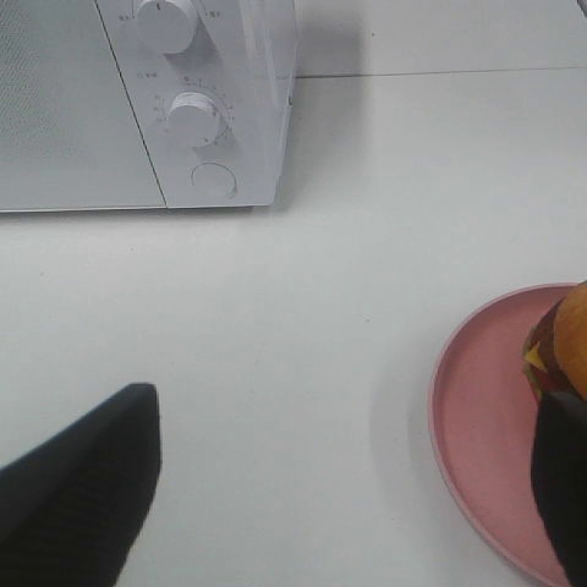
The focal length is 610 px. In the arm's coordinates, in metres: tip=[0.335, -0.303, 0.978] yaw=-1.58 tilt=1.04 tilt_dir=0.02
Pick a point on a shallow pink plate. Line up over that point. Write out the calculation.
Shallow pink plate: pixel (481, 405)
Spot straight below the gripper: below the picture
Error right in the picture: about 0.077 m
Error up in the picture: about 0.125 m
Picture right, in the arm's axes = (cos(yaw), sin(yaw)) = (cos(-1.58), sin(-1.58)) = (-0.009, -1.000)
Picture up, in the arm's axes = (-sin(yaw), cos(yaw)) = (1.000, -0.009)
Move = error right * picture right + error up * picture up = 0.077 * (-0.009, -1.000) + 0.125 * (1.000, -0.009) = (0.124, -0.078) m
New position = tip + move = (0.335, -0.303) + (0.124, -0.078) = (0.459, -0.381) m
Distance to move = sqrt(0.124^2 + (-0.078)^2) = 0.146 m
Already lined up (within 0.02 m)? 0.146 >= 0.02, so no
